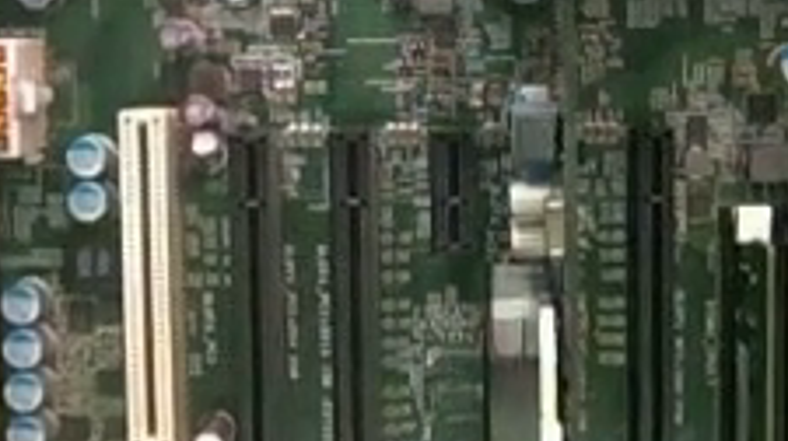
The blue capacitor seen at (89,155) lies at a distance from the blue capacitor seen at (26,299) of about 0.03 metres.
